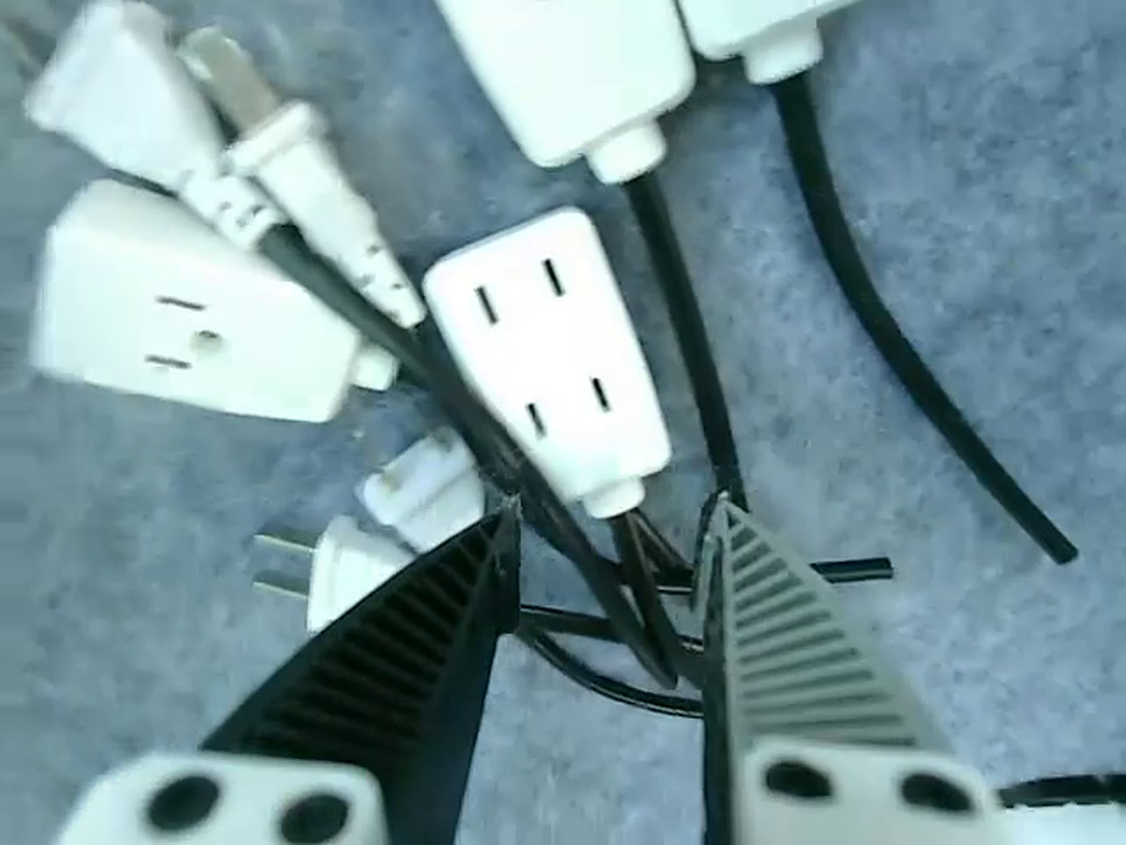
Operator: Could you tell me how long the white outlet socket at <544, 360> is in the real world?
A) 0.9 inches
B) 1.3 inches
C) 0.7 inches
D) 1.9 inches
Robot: D) 1.9 inches
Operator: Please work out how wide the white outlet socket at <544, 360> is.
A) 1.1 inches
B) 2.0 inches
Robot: A) 1.1 inches
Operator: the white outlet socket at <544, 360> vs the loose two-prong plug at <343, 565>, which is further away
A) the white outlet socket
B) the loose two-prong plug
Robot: B) the loose two-prong plug
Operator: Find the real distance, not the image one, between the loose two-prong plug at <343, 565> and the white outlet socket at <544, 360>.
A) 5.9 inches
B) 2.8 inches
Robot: B) 2.8 inches
